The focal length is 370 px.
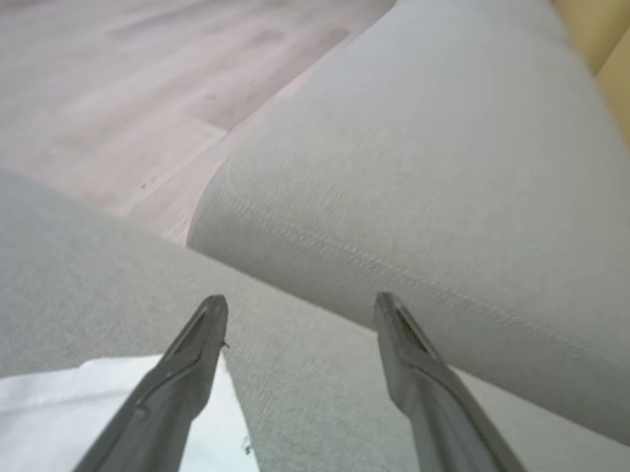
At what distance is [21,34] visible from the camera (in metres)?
1.43

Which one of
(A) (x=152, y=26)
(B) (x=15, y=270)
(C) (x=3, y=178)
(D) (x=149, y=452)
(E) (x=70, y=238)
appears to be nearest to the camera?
(D) (x=149, y=452)

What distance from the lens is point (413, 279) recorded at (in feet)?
1.18

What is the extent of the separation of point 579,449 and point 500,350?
0.13 m

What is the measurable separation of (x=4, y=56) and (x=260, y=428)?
1697 mm

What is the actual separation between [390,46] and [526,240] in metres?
0.59

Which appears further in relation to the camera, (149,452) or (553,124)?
(553,124)

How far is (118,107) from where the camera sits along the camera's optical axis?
1.16m

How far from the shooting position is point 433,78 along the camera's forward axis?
2.250 ft

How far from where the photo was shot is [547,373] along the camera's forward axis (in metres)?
0.34

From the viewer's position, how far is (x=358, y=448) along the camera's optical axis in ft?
0.60

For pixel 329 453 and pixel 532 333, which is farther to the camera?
pixel 532 333

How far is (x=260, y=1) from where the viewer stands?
7.558 feet

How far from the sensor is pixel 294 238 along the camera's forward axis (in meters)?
0.38

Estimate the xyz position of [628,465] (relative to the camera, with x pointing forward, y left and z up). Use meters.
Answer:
(0.219, -0.199, -0.145)

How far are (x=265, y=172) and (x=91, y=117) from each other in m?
0.94

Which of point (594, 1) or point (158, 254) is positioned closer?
point (158, 254)

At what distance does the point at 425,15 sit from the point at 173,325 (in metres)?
1.18

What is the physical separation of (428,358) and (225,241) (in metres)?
0.34

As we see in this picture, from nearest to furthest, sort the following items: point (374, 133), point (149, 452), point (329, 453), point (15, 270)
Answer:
point (149, 452), point (329, 453), point (15, 270), point (374, 133)

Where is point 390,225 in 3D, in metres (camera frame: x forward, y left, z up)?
(0.382, -0.077, 0.010)

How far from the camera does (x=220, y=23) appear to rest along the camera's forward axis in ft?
6.18

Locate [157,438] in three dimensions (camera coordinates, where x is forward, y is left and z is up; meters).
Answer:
(0.062, 0.029, -0.037)
